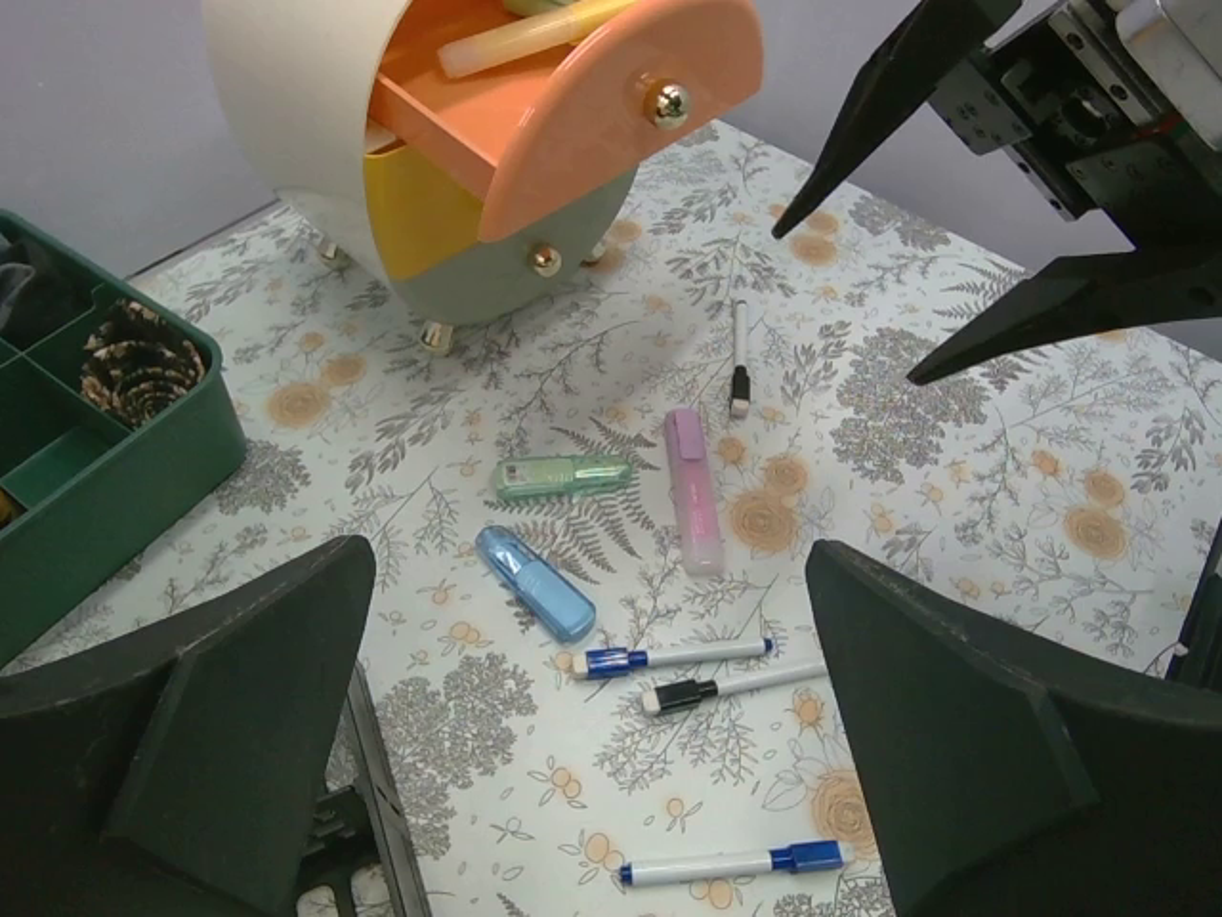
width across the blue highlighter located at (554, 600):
2.5 cm.
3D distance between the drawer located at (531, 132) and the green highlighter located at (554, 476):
20.6 cm.
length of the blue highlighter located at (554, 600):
8.7 cm.
